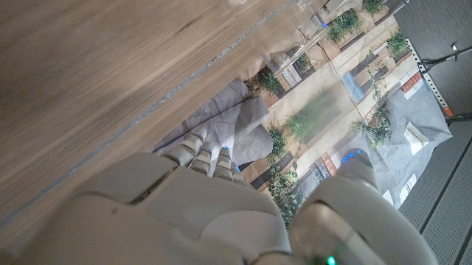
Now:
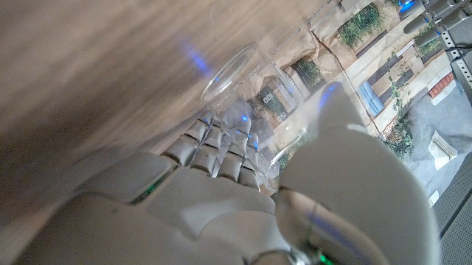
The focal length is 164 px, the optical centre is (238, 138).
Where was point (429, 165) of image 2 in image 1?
[406, 149]
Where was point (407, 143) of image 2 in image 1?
[386, 128]
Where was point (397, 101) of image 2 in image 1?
[376, 92]
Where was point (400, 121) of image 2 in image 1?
[379, 110]
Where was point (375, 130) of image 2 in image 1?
[358, 115]
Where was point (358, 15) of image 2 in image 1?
[340, 17]
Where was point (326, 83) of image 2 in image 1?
[315, 71]
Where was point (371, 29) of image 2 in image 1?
[351, 30]
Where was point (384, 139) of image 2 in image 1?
[366, 124]
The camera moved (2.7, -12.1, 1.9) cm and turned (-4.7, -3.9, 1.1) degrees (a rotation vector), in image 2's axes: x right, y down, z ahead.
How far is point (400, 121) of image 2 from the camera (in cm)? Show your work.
In image 1: (379, 110)
Lens distortion: small
Corrected for the turn = (379, 110) rotated by (4.7, 3.9, -1.1) degrees = (402, 91)
Parallax in y = 91 - 121 = -30 px
Pixels from centre = 91 - 138 = -47 px
Depth = (focal length * move down - pixels from centre * move ahead) / parallax = (164 * (-12.1) - (-47) * 1.9) / (-30) = (-1984.4 - (-89.3)) / (-30) = -1895.1 / (-30) = 63.2 cm
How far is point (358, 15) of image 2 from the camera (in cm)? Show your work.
In image 1: (340, 17)
Lens distortion: small, but non-square pixels can throw off triangulation
Depth ~ 61.9 cm
